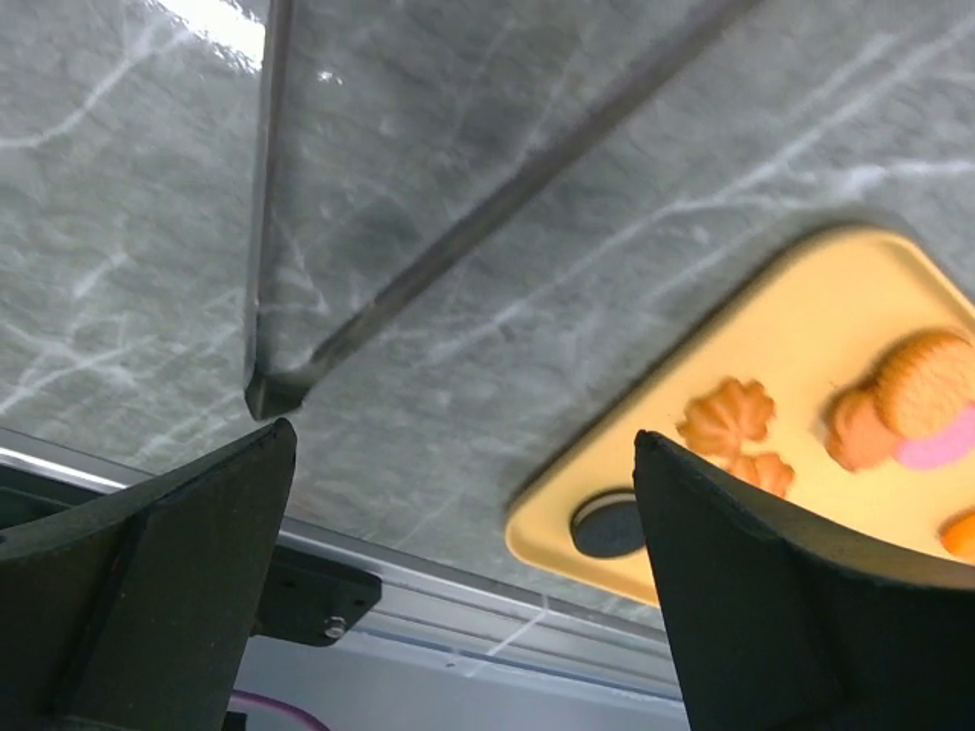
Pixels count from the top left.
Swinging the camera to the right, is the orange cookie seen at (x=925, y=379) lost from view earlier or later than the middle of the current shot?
later
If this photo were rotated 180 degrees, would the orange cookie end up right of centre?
no
